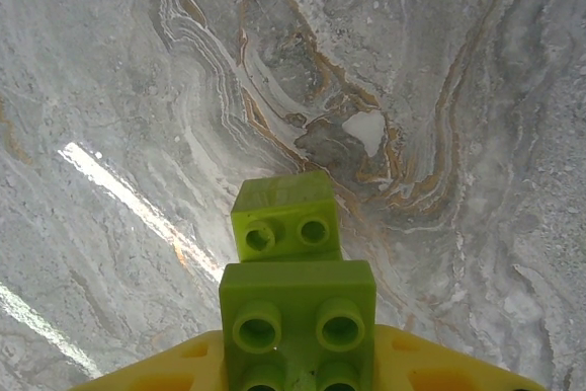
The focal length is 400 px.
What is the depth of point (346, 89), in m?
0.18
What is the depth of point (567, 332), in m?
0.22
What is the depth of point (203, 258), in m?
0.20
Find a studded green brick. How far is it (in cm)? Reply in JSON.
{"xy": [296, 335], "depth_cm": 7.9}
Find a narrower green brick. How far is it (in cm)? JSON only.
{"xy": [284, 217], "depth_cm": 10.3}
